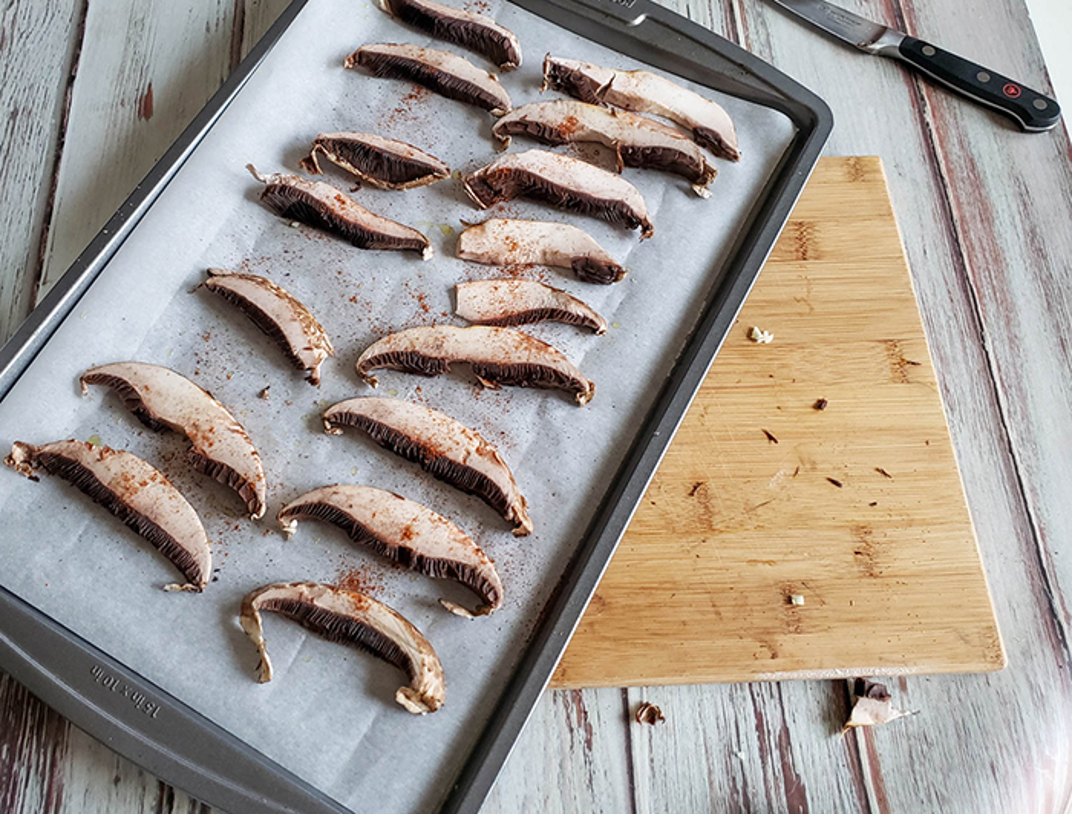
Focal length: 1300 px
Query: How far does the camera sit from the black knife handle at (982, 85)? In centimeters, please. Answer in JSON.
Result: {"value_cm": 82}
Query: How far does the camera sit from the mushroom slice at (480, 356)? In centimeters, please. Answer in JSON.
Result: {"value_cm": 65}
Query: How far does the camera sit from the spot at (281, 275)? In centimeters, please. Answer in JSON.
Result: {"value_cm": 66}
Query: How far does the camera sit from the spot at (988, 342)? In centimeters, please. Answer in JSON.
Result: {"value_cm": 77}
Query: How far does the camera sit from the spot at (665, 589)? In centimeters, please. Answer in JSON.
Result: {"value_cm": 66}
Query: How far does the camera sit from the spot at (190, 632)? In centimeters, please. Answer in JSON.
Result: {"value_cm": 59}
